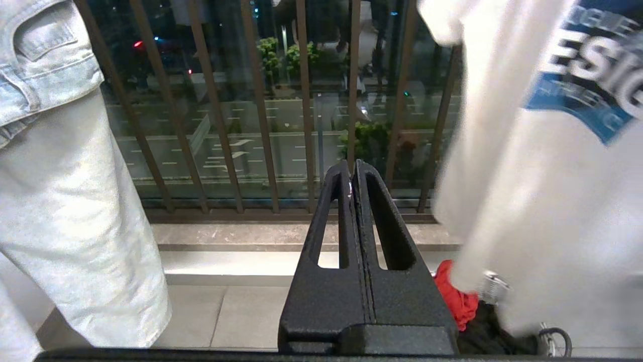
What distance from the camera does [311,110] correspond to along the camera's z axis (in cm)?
92.8

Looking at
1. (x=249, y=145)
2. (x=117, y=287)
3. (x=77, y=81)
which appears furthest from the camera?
(x=249, y=145)

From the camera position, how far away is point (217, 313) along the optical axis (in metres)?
1.186

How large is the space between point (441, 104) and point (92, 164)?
0.818m

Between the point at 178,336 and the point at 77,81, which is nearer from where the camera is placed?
the point at 77,81

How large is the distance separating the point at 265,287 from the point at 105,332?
0.647 metres

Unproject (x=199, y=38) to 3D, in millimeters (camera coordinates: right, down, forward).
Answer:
(-298, -359, 804)

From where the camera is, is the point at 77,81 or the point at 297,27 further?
the point at 297,27

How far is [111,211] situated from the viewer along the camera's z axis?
1.871 feet

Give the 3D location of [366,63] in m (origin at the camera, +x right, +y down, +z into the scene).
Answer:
(0.117, -0.312, 0.839)

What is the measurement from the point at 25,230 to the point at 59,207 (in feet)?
0.186

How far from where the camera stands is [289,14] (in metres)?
0.765

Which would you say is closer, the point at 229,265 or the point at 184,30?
the point at 184,30

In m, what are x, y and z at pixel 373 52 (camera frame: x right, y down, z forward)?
(0.133, -0.333, 0.820)

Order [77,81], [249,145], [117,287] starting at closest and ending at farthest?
[77,81] < [117,287] < [249,145]

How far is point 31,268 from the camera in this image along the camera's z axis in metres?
0.533

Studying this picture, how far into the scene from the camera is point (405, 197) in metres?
1.138

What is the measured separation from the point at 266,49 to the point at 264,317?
2.930 ft

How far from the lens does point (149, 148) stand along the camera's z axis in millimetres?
1017

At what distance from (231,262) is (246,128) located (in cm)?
50.0

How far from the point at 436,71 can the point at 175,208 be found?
0.958 meters

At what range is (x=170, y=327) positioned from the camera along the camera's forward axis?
3.772ft

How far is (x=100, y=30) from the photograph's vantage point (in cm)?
79.7
